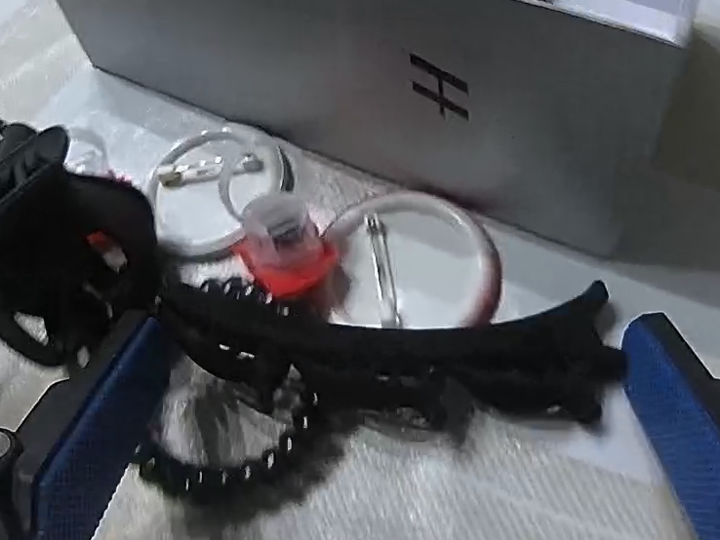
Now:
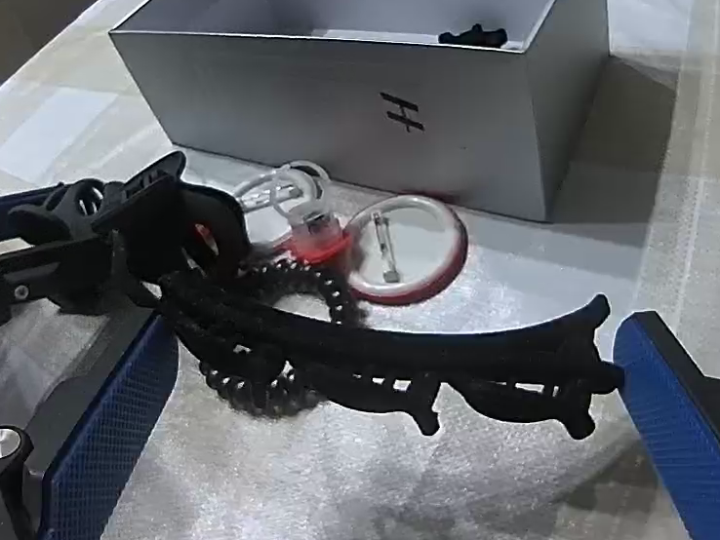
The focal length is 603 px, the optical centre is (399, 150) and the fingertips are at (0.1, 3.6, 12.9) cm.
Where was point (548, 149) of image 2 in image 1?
[637, 160]
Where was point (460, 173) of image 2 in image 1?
[499, 172]
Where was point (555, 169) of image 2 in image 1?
[629, 182]
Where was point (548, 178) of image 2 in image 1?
[617, 194]
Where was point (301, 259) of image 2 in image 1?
[261, 282]
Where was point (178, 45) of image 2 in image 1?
out of view
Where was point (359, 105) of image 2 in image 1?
[366, 61]
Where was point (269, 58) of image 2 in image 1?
out of view
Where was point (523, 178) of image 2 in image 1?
[586, 192]
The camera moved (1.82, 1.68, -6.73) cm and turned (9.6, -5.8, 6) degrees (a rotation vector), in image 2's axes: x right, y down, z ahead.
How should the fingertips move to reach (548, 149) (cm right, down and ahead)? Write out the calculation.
Match in image 1: (637, 160)
Lens distortion: small
With the camera's turn undone = (637, 160) rotated by (-9.6, 5.8, -6) degrees = (720, 235)
Shift in x = 720 - 548 = 172 px
Pixels from centre = 720 - 399 = 321 px
Depth = (focal length * move right - pixels from centre * move ahead) / shift = (603 * 1.82 - 321 * (-6.73)) / 172 = (1097.46 - (-2160.33)) / 172 = 3257.79 / 172 = 18.9 cm
Right of the camera = (x - centre x) * depth / focal length = (548 - 399) * 18.9 / 603 = 4.7 cm
Down from the camera = (y - centre y) * depth / focal length = (149 - 150) * 18.9 / 603 = 0.0 cm
From the fingertips = (right, down, depth) - fingertips = (4.7, 0.0, 18.9) - (0.1, 3.6, 12.9) = (4.6, -3.6, 6.0) cm
Is that point where the fingertips would close? no
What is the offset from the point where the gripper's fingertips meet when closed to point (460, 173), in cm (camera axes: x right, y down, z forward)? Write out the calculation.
Match in image 1: (499, 172)
Lens distortion: small
With the camera's turn undone = (499, 172) rotated by (-9.6, 5.8, -6) degrees = (573, 262)
Shift in x = 573 - 460 = 113 px
Pixels from centre = 573 - 399 = 174 px
Depth = (focal length * move right - pixels from centre * move ahead) / shift = (603 * 1.82 - 174 * (-6.73)) / 113 = (1097.46 - (-1171.02)) / 113 = 2268.48 / 113 = 20.1 cm
Right of the camera = (x - centre x) * depth / focal length = (460 - 399) * 20.1 / 603 = 2.0 cm
Down from the camera = (y - centre y) * depth / focal length = (173 - 150) * 20.1 / 603 = 0.8 cm
From the fingertips = (right, down, depth) - fingertips = (2.0, 0.8, 20.1) - (0.1, 3.6, 12.9) = (1.9, -2.8, 7.2) cm
Is that point where the fingertips would close? no
